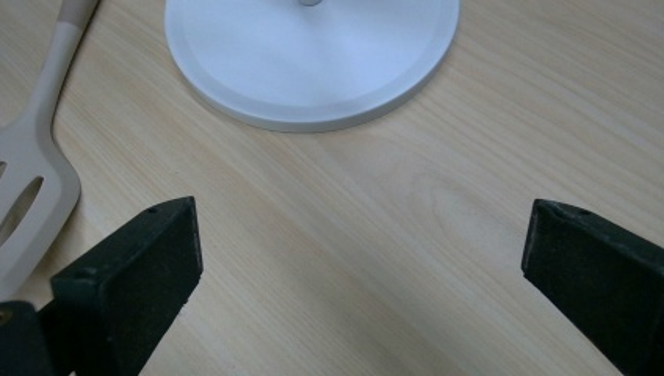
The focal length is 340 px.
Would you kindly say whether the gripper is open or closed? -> It is open.
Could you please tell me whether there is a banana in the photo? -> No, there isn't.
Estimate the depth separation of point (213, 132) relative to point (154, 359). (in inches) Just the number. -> 1.7
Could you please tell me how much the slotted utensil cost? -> I'm sorry, but I can't tell its price from the photo.
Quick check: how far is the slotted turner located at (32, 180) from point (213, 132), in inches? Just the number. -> 4.1
